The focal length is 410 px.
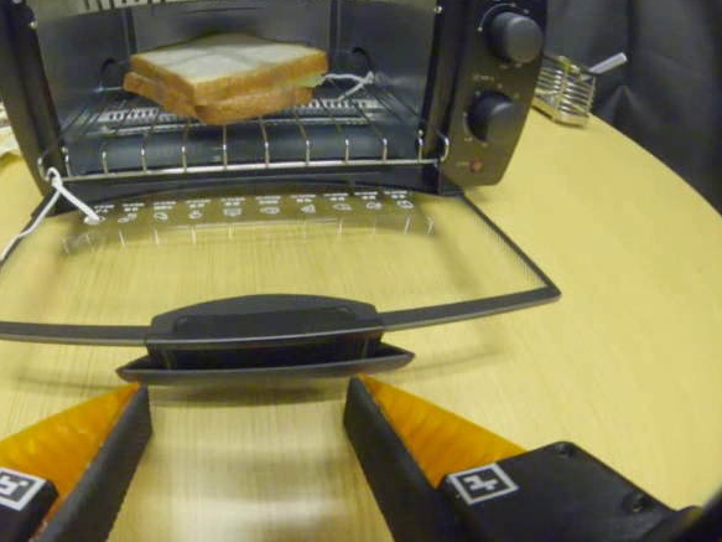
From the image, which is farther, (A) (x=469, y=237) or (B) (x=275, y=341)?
(A) (x=469, y=237)

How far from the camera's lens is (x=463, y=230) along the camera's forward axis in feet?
0.88

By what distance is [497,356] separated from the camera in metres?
0.20

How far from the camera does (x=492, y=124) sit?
225 millimetres

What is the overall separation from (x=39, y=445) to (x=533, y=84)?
31.5cm

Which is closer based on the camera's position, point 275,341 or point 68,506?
point 68,506

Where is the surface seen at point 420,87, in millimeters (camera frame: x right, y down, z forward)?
(43, -126, 226)

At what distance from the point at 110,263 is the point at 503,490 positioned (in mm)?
217

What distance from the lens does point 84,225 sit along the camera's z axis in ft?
0.69

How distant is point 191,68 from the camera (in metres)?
0.19

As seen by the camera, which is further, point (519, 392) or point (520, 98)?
point (520, 98)

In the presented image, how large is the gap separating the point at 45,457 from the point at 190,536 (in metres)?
0.07

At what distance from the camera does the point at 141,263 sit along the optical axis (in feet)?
0.65

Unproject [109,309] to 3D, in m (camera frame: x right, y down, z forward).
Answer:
(-0.121, 0.024, 0.171)

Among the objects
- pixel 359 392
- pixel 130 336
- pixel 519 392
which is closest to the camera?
pixel 130 336

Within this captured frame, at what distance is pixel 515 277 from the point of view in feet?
0.80

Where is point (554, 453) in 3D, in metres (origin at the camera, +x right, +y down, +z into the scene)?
(0.054, 0.053, 0.086)

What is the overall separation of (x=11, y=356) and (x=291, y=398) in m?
0.14

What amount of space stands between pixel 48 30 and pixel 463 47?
0.23 m

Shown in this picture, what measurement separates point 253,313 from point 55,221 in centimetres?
18.7

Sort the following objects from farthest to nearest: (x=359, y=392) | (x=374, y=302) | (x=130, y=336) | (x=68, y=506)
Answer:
(x=374, y=302) → (x=359, y=392) → (x=130, y=336) → (x=68, y=506)

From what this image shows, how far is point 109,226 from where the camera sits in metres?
0.21

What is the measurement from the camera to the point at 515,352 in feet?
0.65
